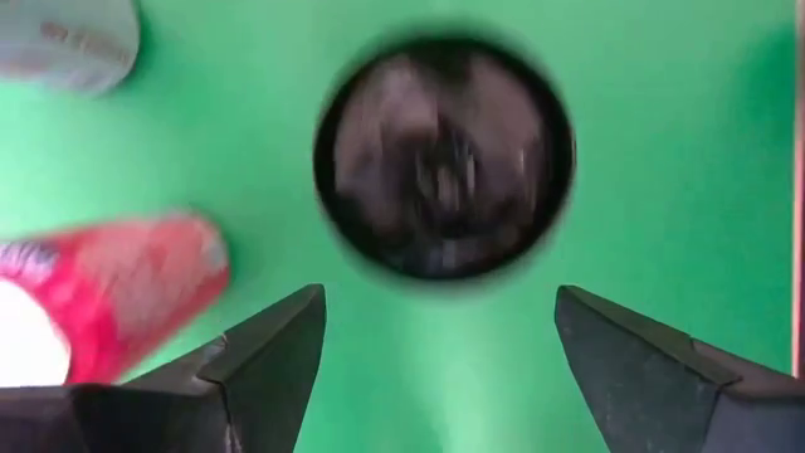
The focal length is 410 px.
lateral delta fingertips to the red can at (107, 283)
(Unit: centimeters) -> 11.7 cm left
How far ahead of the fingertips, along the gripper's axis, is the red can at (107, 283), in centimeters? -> 3.3 cm
